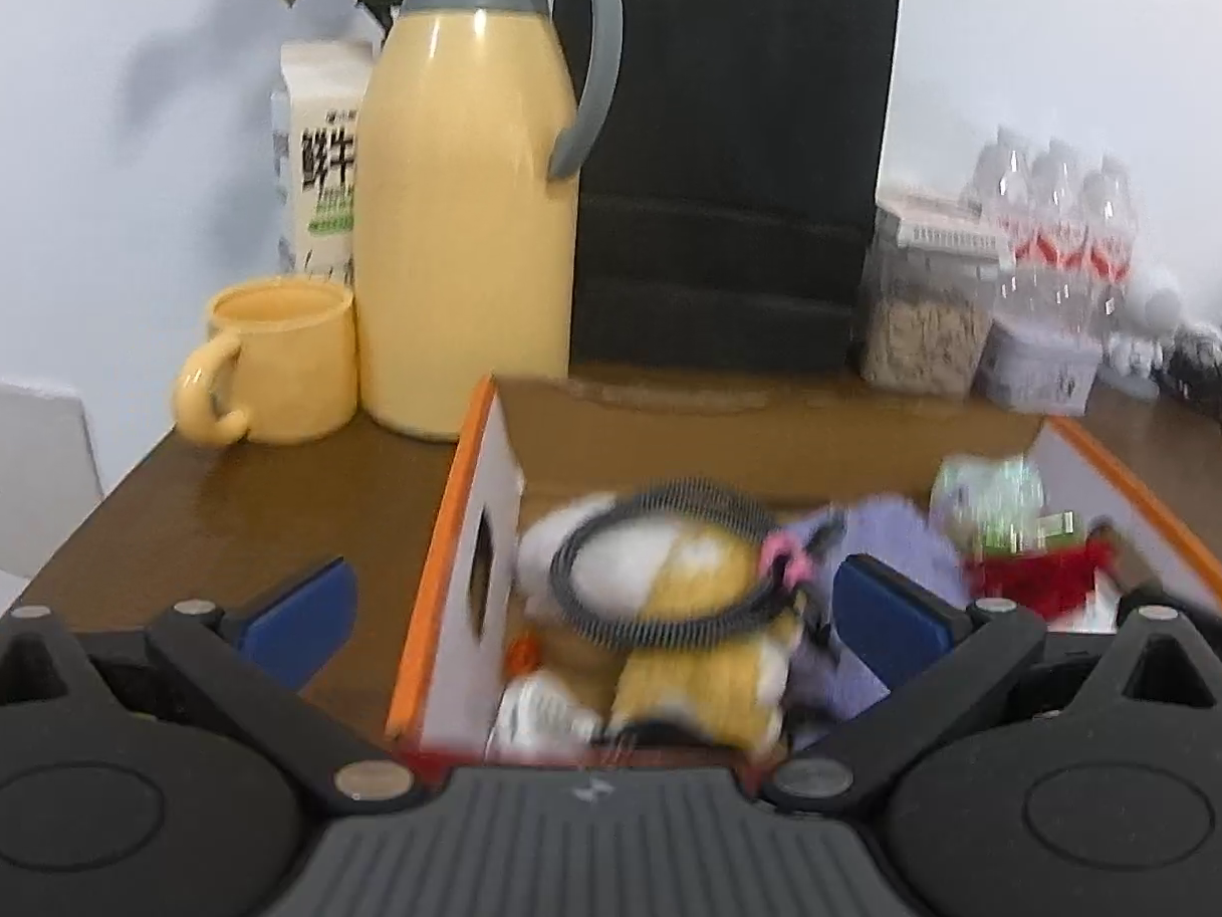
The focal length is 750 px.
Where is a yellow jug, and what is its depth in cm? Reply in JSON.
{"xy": [466, 209], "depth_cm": 39.6}
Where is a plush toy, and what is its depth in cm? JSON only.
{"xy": [701, 690], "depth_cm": 22.0}
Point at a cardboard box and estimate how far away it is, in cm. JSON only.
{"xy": [461, 510], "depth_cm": 26.3}
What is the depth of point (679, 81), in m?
0.506
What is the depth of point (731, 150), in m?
0.520
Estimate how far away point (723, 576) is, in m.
0.258
